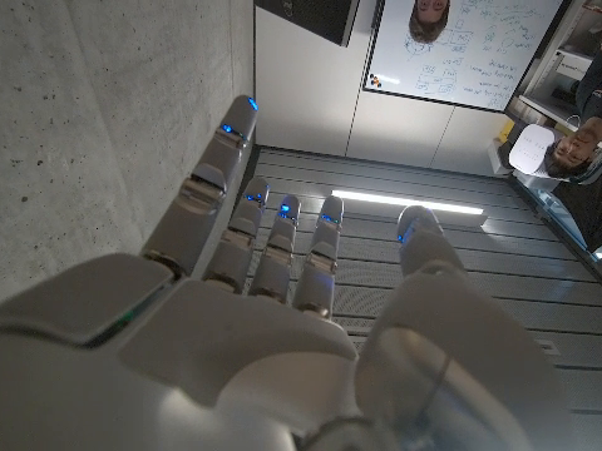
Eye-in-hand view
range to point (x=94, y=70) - 54 centimeters
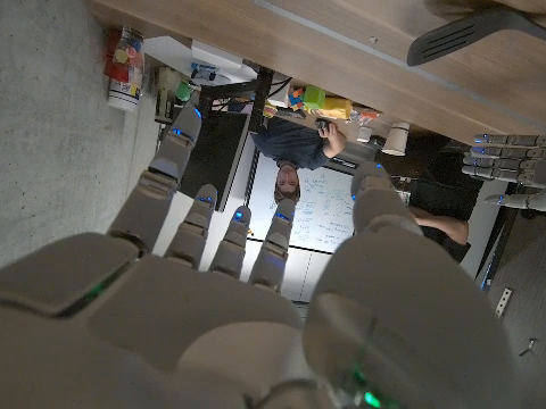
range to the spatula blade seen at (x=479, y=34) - 35 centimeters
